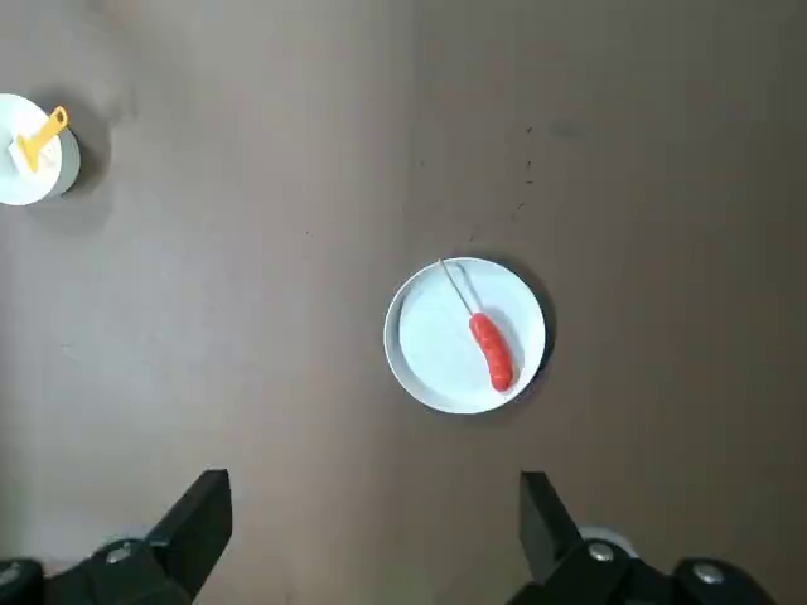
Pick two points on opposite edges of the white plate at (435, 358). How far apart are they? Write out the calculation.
Actual size ~ 18.3 cm
Edge pixels: (385, 335), (545, 335)
Size in the image = 545 - 385 = 160 px
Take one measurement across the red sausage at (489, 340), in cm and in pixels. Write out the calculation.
Actual size ~ 9.2 cm
Edge pixels: (479, 313), (508, 387)
Size in the image = sqrt((508 - 479)**2 + (387 - 313)**2) = 79 px
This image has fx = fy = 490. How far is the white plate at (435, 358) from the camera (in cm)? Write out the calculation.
Distance = focal length * actual size / size in the image = 490 * 18.3 / 160 = 56.0 cm
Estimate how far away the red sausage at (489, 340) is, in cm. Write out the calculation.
Distance = focal length * actual size / size in the image = 490 * 9.2 / 79 = 57.1 cm
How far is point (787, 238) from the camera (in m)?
0.53
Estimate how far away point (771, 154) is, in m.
0.51
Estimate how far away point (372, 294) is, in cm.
57.6
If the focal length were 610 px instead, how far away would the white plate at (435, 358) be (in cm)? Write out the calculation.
Distance = focal length * actual size / size in the image = 610 * 18.3 / 160 = 69.8 cm
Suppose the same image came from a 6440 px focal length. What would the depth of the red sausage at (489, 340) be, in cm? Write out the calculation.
Distance = focal length * actual size / size in the image = 6440 * 9.2 / 79 = 750.0 cm
